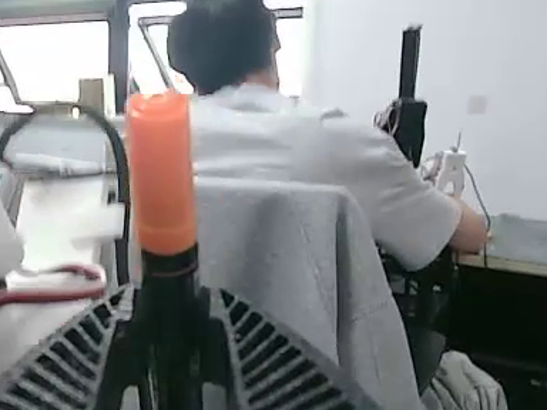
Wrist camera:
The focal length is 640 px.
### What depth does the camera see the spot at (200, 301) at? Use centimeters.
Approximately 12.7 centimeters.

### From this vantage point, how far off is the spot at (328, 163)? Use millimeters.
The camera is 938 millimeters from the spot at (328, 163).

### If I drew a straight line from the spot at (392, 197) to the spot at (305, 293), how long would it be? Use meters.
Around 0.342 meters, point to point.

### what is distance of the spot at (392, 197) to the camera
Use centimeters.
Maybe 97.7 centimeters.

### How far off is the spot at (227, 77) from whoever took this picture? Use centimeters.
Maybe 104.9 centimeters.

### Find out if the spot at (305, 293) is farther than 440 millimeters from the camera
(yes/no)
yes

